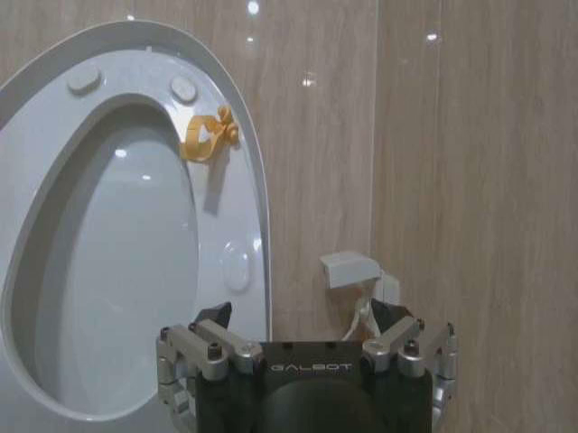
what is distance of the spot at pixel 473,225 to the camera
Give it in inches. Leave out the unit. 18.1
How do the spot at pixel 4,283 and the spot at pixel 403,154 compare, which is closer to the camera? spot at pixel 4,283
Measure how far the spot at pixel 473,225 and the spot at pixel 403,154 are from each other. Give it in inches. Leave out the unit. 10.1
Pick the farther one: the spot at pixel 246,300 or the spot at pixel 544,25. spot at pixel 544,25
what's the real distance the spot at pixel 544,25 to the spot at pixel 498,395
Give it in inches. Leave out the unit. 14.4
which is nearer, the spot at pixel 498,395 or the spot at pixel 278,206 spot at pixel 498,395
